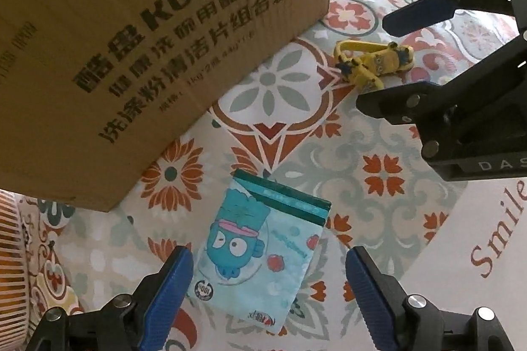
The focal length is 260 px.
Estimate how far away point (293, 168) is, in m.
0.15
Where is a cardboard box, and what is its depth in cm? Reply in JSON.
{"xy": [124, 56], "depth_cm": 9.0}
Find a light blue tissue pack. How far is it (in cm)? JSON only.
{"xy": [260, 255], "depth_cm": 11.9}
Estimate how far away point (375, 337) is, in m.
0.07
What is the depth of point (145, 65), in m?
0.10
